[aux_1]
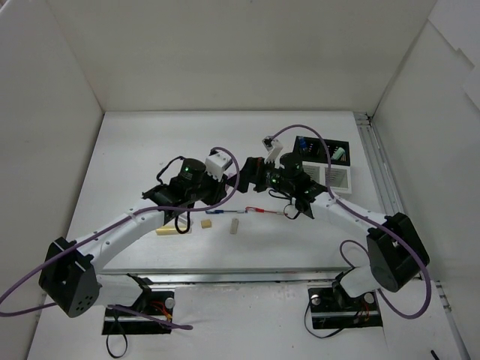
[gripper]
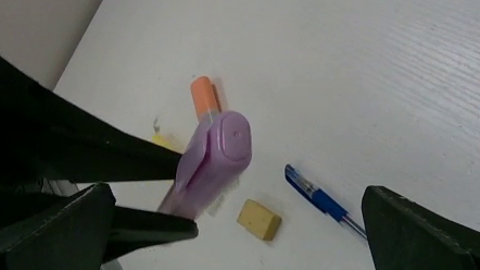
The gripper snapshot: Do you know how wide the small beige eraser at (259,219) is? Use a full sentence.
To fit around the small beige eraser at (259,219), the fingers should spread 35 mm.
